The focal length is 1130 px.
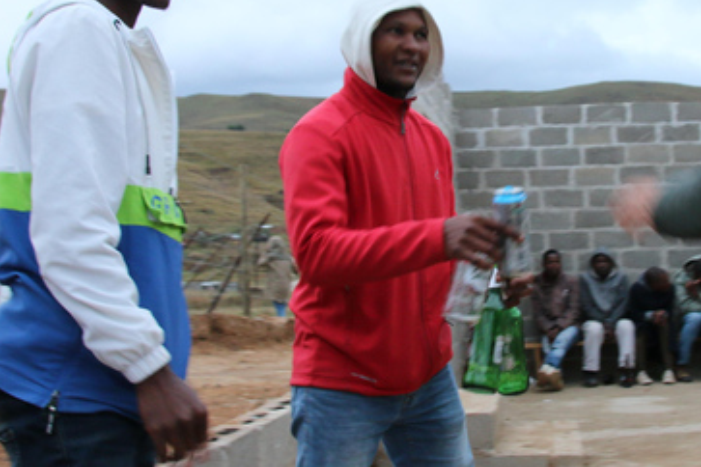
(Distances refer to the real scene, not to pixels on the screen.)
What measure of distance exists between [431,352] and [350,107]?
0.63 metres

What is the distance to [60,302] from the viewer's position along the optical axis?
185 cm

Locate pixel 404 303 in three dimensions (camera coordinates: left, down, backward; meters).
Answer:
(-0.13, 0.17, -2.72)

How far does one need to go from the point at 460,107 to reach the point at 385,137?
28.7ft

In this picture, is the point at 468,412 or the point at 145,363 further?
the point at 468,412

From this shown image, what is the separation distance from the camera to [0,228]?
196 cm

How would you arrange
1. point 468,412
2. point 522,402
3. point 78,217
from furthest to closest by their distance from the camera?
point 522,402 → point 468,412 → point 78,217

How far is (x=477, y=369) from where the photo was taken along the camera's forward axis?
9115 millimetres

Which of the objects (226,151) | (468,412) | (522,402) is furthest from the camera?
(226,151)

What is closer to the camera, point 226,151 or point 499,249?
point 499,249

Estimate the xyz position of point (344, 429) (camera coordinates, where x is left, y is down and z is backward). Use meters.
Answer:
(0.01, 0.46, -2.69)

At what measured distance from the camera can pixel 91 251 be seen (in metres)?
1.84

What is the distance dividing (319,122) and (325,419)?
0.70 meters

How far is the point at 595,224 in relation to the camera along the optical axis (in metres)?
10.8

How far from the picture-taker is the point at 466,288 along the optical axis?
273cm

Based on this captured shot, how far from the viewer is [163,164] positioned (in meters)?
2.11

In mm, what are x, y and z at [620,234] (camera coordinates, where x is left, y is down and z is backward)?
(-2604, 14, -10705)

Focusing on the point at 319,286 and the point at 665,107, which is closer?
the point at 319,286

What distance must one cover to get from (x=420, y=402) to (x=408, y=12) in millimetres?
972

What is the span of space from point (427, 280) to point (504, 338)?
6.52 m

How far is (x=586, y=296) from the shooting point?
408 inches

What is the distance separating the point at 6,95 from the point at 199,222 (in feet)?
106

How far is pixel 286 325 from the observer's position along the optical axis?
14693 mm
